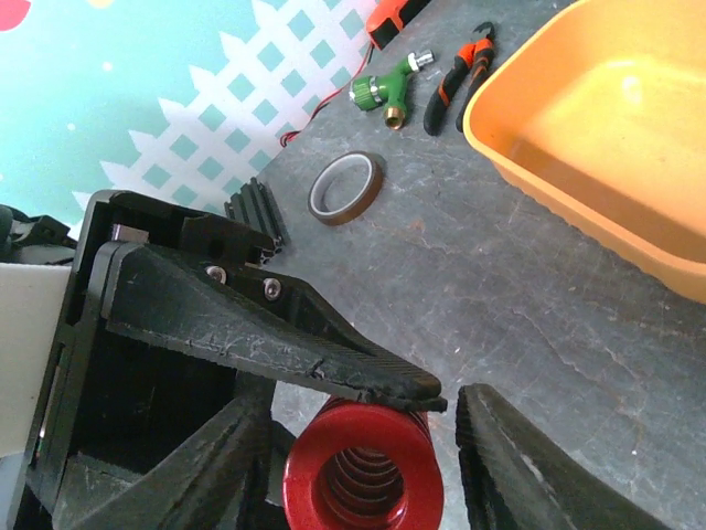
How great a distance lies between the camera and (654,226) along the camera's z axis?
27.6 centimetres

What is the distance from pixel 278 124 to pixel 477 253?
41.9 centimetres

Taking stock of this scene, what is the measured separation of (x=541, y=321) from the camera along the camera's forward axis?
0.960 feet

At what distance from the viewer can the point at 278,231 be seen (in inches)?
20.55

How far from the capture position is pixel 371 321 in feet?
1.234

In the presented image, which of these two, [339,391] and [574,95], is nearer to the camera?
[339,391]

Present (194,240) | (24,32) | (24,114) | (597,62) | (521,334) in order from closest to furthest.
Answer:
(194,240) → (521,334) → (597,62) → (24,32) → (24,114)

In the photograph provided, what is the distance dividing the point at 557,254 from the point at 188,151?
0.517 metres

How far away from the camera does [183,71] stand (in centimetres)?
55.4

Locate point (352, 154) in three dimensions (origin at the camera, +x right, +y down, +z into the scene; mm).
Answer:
(3, -125, 492)

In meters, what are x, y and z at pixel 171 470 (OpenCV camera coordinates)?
(-0.025, 0.029, 0.060)

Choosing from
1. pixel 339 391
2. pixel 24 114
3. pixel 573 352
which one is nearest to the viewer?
pixel 339 391

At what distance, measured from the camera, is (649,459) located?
226mm

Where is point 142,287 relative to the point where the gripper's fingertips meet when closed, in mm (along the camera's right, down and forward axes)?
(-52, -27, 9)

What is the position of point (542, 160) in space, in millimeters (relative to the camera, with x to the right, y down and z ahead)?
(158, -84, 349)

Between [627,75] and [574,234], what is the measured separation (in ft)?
0.475

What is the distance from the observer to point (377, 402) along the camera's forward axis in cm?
8.6

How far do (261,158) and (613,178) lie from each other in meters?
0.498

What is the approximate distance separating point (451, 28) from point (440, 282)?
1.134ft

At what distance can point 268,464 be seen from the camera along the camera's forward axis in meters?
0.074

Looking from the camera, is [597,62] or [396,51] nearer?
[597,62]

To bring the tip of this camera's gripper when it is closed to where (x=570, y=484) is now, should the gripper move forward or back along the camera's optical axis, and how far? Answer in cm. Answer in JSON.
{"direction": "back", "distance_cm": 4.0}

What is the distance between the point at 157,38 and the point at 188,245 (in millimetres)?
501

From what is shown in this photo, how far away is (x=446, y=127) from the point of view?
1.442 ft

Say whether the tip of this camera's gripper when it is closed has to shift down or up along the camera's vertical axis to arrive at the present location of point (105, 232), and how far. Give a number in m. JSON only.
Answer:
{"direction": "up", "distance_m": 0.042}

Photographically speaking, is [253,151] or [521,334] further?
[253,151]

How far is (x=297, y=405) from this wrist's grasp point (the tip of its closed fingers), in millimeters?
300
